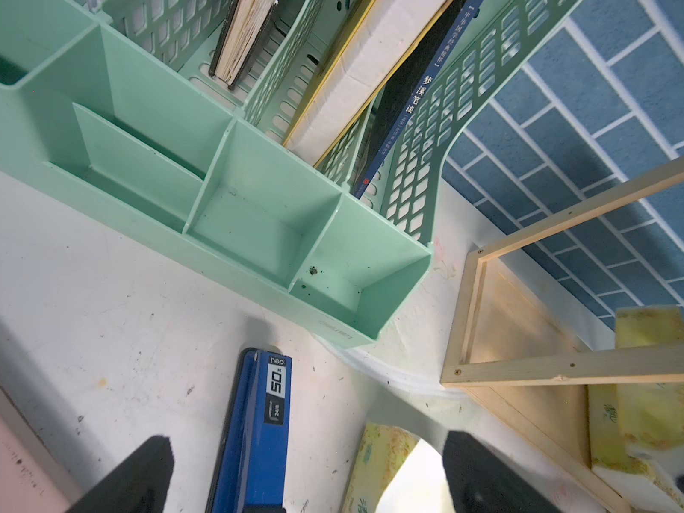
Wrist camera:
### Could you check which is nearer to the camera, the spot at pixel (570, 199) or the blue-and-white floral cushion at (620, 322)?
I don't see a blue-and-white floral cushion.

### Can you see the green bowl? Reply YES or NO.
NO

### Tell me the distance from the viewpoint to the blue stapler at (257, 426).
approx. 16.0 cm

